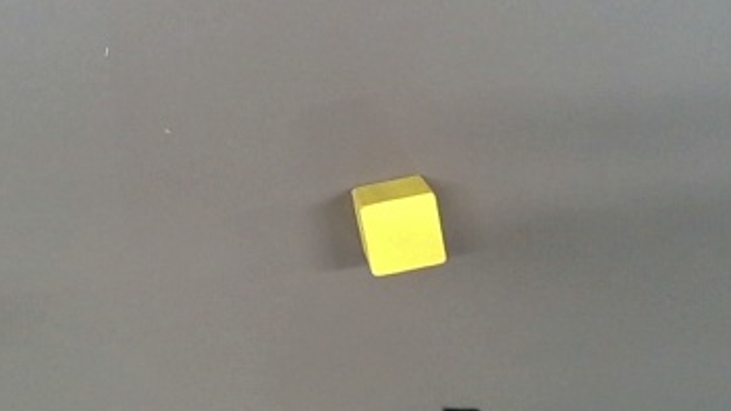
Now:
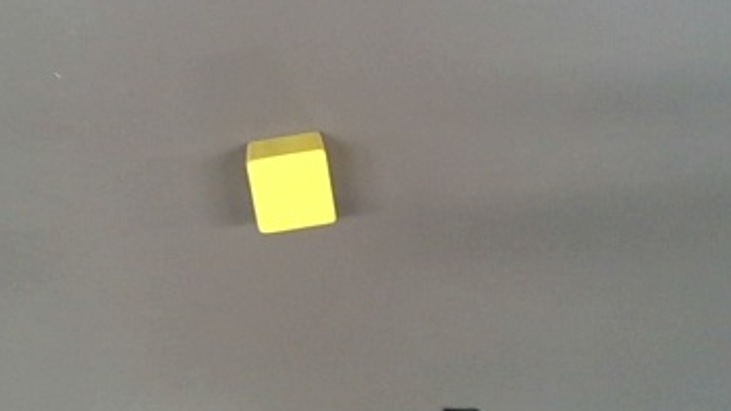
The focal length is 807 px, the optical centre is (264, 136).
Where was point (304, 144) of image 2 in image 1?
[411, 187]
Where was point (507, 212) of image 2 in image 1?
[605, 246]
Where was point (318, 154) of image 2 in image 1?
[428, 197]
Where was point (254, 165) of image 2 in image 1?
[366, 209]
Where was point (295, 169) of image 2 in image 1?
[407, 212]
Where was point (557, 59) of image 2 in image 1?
[647, 95]
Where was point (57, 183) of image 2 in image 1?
[167, 235]
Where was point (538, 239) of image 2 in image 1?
[636, 271]
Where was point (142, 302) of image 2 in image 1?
[250, 348]
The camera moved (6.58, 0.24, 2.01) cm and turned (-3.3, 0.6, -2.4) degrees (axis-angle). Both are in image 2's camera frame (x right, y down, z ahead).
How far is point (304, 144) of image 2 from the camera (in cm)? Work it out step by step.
Same point in image 1: (411, 187)
Lens distortion: small
With the camera's turn undone = (411, 187) rotated by (3.3, -0.6, 2.4) degrees = (401, 146)
Parallax in x = 401 - 304 = 97 px
Pixels from centre = 401 - 264 = 137 px
Depth = (focal length * move right - pixels from centre * move ahead) / parallax = (807 * 6.58 - 137 * 2.01) / 97 = (5310.06 - 275.37) / 97 = 5034.69 / 97 = 51.9 cm
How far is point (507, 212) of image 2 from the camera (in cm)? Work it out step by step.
Same point in image 1: (605, 246)
Lens distortion: small
With the camera's turn undone = (605, 246) rotated by (3.3, -0.6, 2.4) degrees = (589, 212)
Parallax in x = 589 - 507 = 82 px
Pixels from centre = 589 - 264 = 325 px
Depth = (focal length * move right - pixels from centre * move ahead) / parallax = (807 * 6.58 - 325 * 2.01) / 82 = (5310.06 - 653.25) / 82 = 4656.81 / 82 = 56.8 cm
